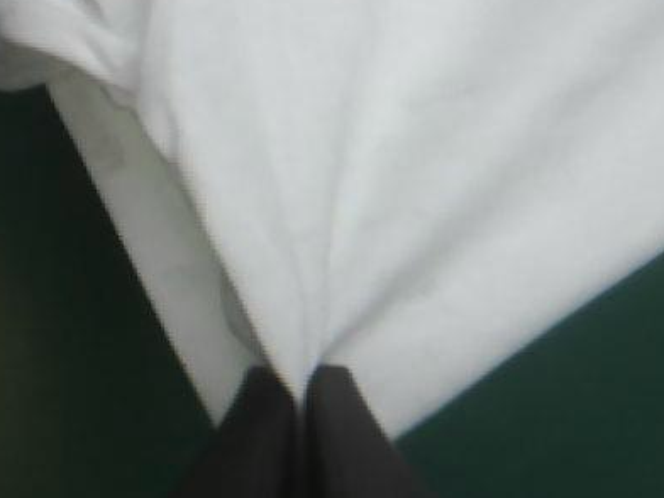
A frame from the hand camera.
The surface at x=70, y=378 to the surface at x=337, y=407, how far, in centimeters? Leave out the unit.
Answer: 15.1
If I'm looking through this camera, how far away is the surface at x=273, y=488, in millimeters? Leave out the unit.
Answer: 87
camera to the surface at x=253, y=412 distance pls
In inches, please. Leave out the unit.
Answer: 3.9
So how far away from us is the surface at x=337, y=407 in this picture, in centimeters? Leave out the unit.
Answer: 10.2
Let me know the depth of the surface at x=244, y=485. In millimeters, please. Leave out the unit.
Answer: 85
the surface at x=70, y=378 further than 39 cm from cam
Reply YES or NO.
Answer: NO
